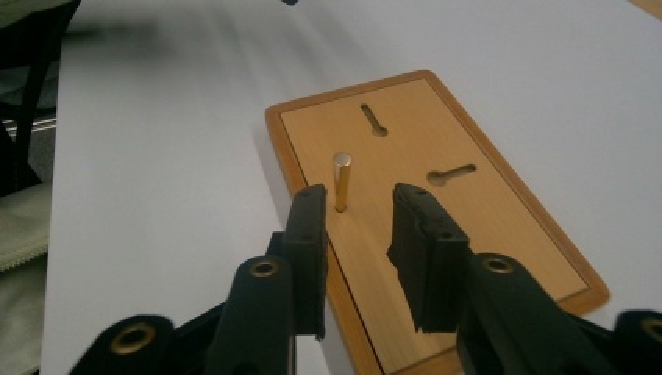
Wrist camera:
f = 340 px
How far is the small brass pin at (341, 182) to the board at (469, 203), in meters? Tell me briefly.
About 0.073 m, straight-line.
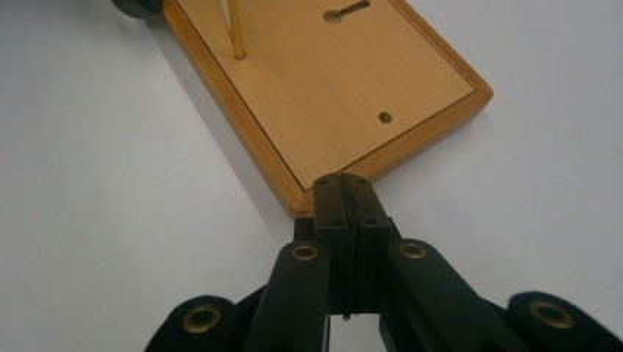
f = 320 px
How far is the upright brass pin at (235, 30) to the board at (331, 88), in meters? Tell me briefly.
About 0.057 m, straight-line.
